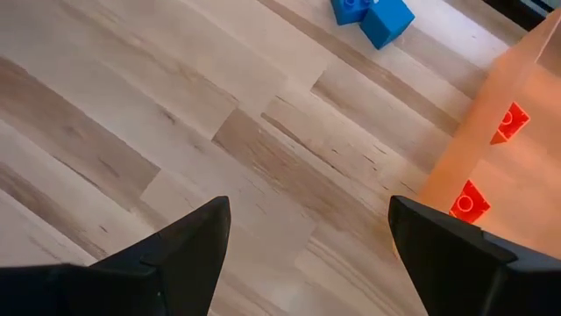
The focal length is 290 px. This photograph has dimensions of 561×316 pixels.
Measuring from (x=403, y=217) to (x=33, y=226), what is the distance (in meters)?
0.281

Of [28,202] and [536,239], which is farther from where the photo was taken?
[536,239]

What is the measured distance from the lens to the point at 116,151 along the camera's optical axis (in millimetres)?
242

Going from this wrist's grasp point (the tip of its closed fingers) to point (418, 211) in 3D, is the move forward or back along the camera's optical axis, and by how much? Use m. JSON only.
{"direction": "back", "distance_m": 0.019}

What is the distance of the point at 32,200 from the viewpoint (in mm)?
232

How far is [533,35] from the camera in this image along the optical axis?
239 mm

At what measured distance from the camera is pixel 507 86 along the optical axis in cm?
22.2

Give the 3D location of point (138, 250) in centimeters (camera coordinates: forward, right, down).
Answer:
(6.5, -3.4, 2.1)

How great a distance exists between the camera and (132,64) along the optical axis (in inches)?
9.99

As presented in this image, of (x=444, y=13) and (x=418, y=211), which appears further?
(x=444, y=13)

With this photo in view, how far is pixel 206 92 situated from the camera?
255 mm

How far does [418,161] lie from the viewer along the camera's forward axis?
25.9 cm

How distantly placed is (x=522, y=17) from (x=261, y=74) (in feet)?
0.869

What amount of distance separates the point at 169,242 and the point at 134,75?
0.233 metres

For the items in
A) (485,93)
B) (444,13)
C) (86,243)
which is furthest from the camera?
(444,13)

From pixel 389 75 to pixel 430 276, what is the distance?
8.88 inches

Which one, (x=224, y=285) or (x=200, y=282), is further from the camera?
(x=224, y=285)

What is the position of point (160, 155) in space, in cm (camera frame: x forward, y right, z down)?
(24.4, -10.8, -0.3)

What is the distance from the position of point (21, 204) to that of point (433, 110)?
0.366 metres

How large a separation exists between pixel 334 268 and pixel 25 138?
0.929 ft

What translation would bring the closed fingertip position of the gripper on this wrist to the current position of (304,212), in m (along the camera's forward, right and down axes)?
(0.137, 0.005, 0.028)

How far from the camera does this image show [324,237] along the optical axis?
0.244 m

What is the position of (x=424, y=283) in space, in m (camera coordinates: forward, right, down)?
(0.084, 0.041, 0.037)

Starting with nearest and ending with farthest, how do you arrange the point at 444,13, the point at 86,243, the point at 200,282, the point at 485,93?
the point at 200,282
the point at 86,243
the point at 485,93
the point at 444,13

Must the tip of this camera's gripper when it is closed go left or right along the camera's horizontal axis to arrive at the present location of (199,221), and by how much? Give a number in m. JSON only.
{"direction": "left", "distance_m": 0.035}

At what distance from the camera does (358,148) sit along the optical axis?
257mm

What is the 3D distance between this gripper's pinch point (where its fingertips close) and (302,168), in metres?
0.142
